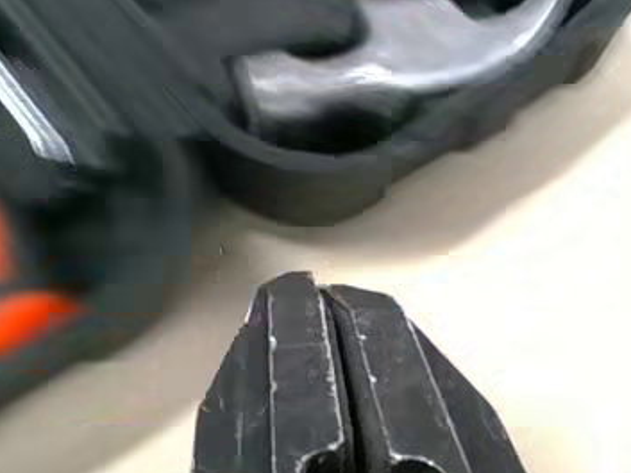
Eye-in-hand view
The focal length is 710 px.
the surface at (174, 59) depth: 16.7 cm.
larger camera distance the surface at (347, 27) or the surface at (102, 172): The surface at (347, 27).
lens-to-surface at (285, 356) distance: 7.2 cm.
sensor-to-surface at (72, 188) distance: 14.8 cm.
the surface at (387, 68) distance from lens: 17.1 cm.
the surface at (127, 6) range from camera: 17.4 cm.
